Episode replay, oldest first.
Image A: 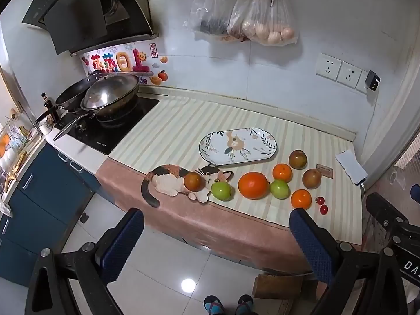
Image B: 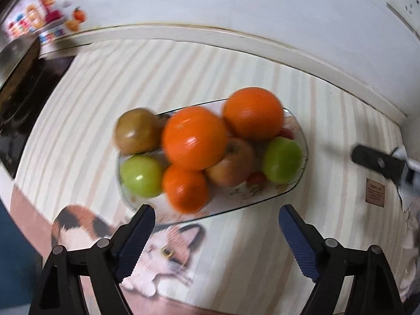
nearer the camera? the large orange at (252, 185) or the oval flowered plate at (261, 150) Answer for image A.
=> the large orange
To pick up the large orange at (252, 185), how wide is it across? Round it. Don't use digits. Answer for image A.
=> nine centimetres
